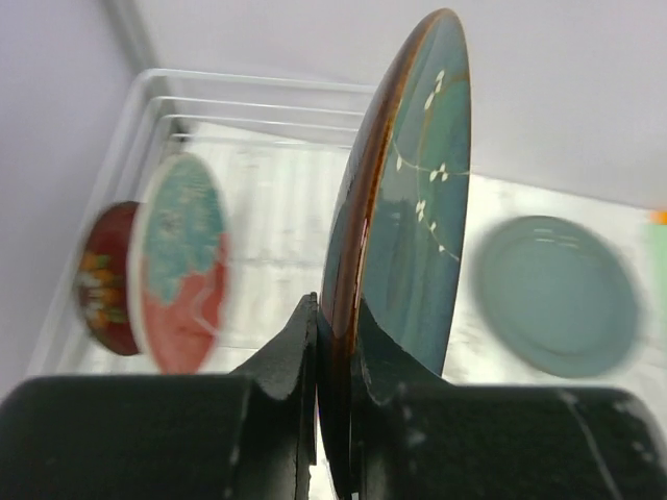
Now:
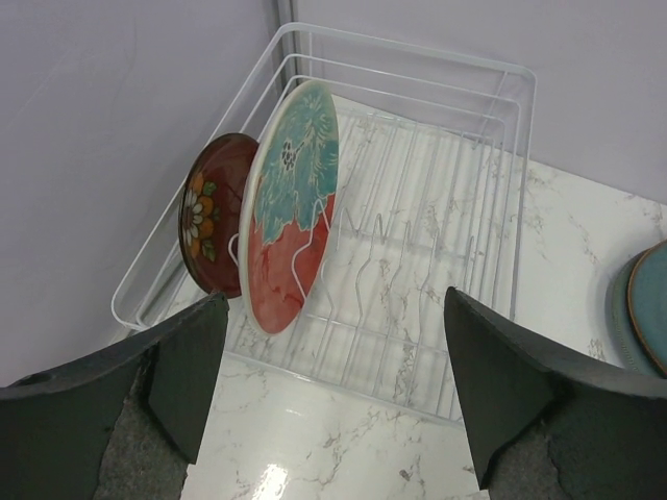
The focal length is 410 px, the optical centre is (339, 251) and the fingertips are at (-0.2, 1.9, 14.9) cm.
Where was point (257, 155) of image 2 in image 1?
[135, 241]
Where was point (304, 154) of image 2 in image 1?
[186, 211]
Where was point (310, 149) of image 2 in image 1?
[190, 205]
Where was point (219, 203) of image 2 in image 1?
[119, 270]
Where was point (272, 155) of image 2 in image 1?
[151, 233]
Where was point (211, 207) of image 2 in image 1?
[110, 277]
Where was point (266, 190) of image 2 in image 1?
[152, 262]
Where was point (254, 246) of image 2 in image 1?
[151, 314]
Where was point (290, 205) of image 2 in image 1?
[181, 261]
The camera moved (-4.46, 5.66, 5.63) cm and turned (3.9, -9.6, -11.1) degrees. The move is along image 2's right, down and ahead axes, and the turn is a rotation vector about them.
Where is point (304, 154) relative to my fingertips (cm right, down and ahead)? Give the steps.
Same point in image 1: (186, 211)
Lens distortion: small
Without the rotation = (186, 211) rotated by (-3.9, 9.6, 11.1) degrees = (268, 219)
Disparity in y = 219 − 154 = 65 px
Pixels from centre = 219 − 251 = -32 px
Depth = (focal length × move down − pixels from centre × move ahead) ÷ disparity = (410 × 5.66 − (-32) × 5.63) ÷ 65 = (2320.6 − (-180.16)) ÷ 65 = 2500.76 ÷ 65 = 38.5 cm
Right of the camera = (x − centre x) × depth ÷ focal length = (304 − 339) × 38.5 ÷ 410 = -3.3 cm
Down from the camera = (y − centre y) × depth ÷ focal length = (154 − 251) × 38.5 ÷ 410 = -9.1 cm
From the fingertips = (right, down, depth) − fingertips = (-3.3, -9.1, 38.5) − (-0.2, 1.9, 14.9) = (-3.1, -11.0, 23.6) cm
Between the fingers? no
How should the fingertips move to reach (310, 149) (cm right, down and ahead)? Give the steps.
Same point in image 1: (190, 205)
Lens distortion: small
Without the rotation = (190, 205) rotated by (-3.9, 9.6, 11.1) degrees = (273, 214)
Disparity in y = 214 − 149 = 65 px
Pixels from centre = 214 − 251 = -37 px
Depth = (focal length × move down − pixels from centre × move ahead) ÷ disparity = (410 × 5.66 − (-37) × 5.63) ÷ 65 = (2320.6 − (-208.31)) ÷ 65 = 2528.91 ÷ 65 = 38.9 cm
Right of the camera = (x − centre x) × depth ÷ focal length = (310 − 339) × 38.9 ÷ 410 = -2.8 cm
Down from the camera = (y − centre y) × depth ÷ focal length = (149 − 251) × 38.9 ÷ 410 = -9.7 cm
From the fingertips = (right, down, depth) − fingertips = (-2.8, -9.7, 38.9) − (-0.2, 1.9, 14.9) = (-2.6, -11.6, 24.0) cm
Between the fingers? no
